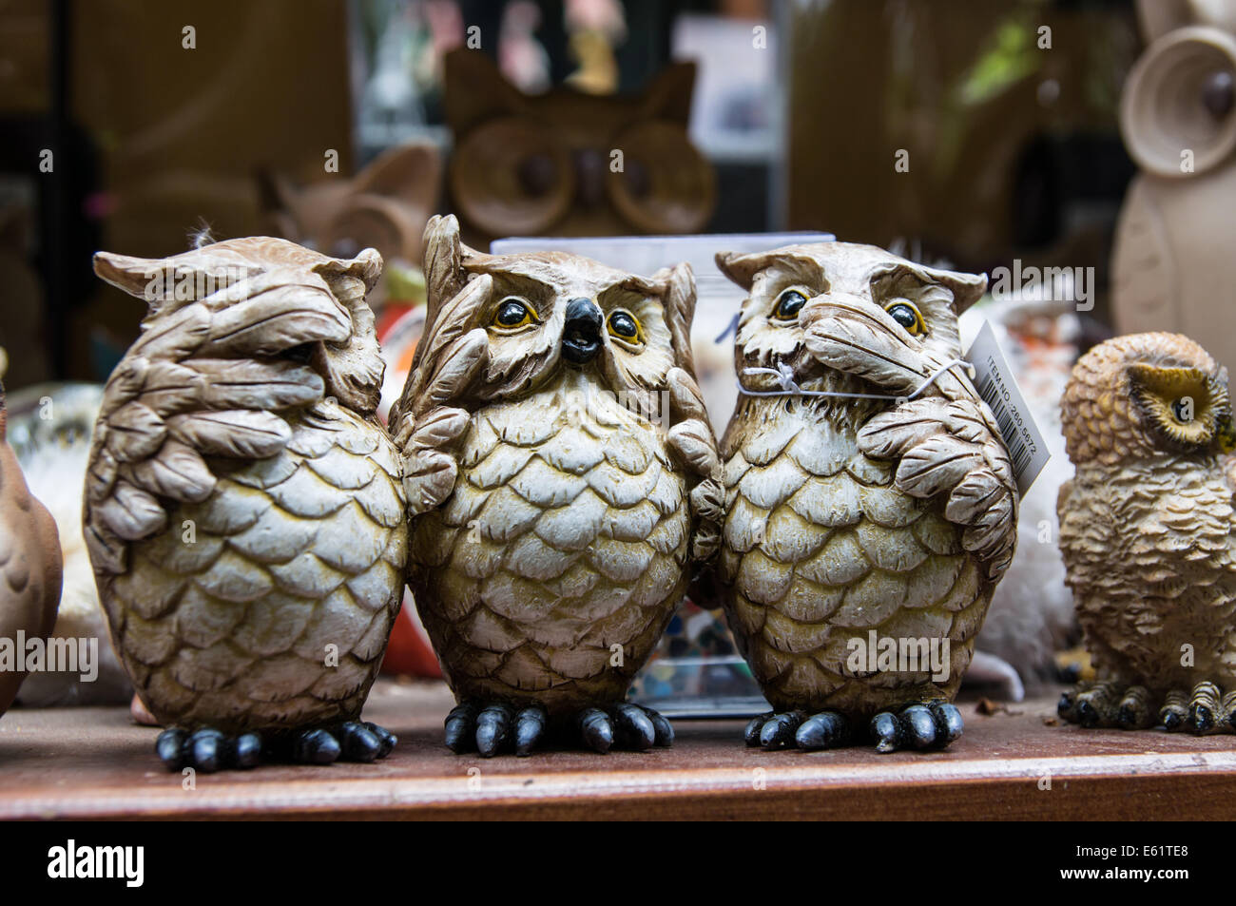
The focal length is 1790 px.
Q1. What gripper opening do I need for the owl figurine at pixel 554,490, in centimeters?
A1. Roughly 6.2 cm.

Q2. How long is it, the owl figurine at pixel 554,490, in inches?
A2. Roughly 3.8 in.

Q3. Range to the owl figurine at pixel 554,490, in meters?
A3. Roughly 0.345 m.

